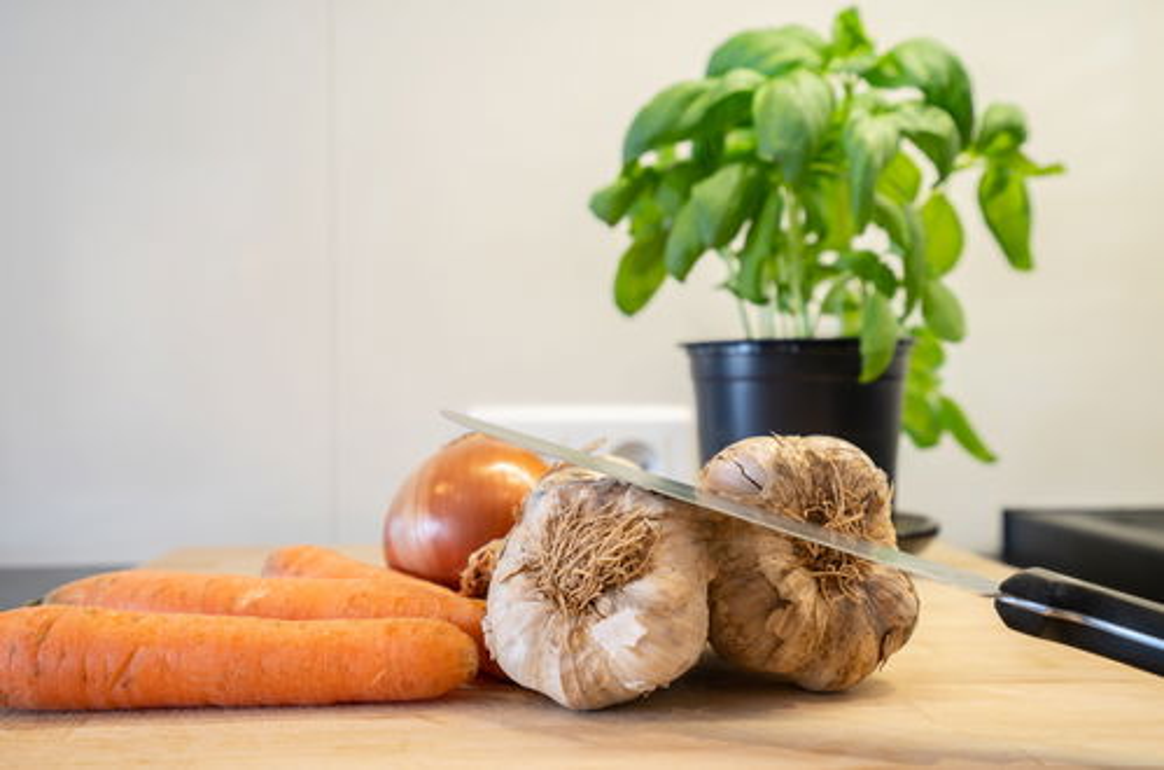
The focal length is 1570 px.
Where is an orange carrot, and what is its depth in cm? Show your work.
Location: (269, 598)
Edges: (50, 593), (484, 607)
Size in the image = sqrt((484 - 50)^2 + (607 - 593)^2) = 434 px
Actual size: about 13.1 cm
Depth = focal length * actual size / size in the image = 1570 * 13.1 / 434 = 47.4 cm
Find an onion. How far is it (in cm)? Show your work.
Location: (458, 505)
Edges: (390, 565), (521, 449)
Size in the image = sqrt((521 - 390)^2 + (565 - 449)^2) = 175 px
Actual size: about 5.9 cm
Depth = focal length * actual size / size in the image = 1570 * 5.9 / 175 = 52.9 cm
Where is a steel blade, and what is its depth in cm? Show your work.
Location: (735, 509)
Edges: (442, 411), (997, 593)
Size in the image = sqrt((997 - 442)^2 + (593 - 411)^2) = 584 px
Actual size: about 15.3 cm
Depth = focal length * actual size / size in the image = 1570 * 15.3 / 584 = 41.1 cm
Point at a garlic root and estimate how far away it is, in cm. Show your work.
Location: (803, 577)
Edges: (780, 437), (829, 689)
Size in the image = sqrt((829 - 780)^2 + (689 - 437)^2) = 257 px
Actual size: about 7.0 cm
Depth = focal length * actual size / size in the image = 1570 * 7.0 / 257 = 42.8 cm
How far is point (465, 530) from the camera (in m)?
0.525
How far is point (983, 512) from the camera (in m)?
0.778
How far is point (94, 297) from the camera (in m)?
0.736
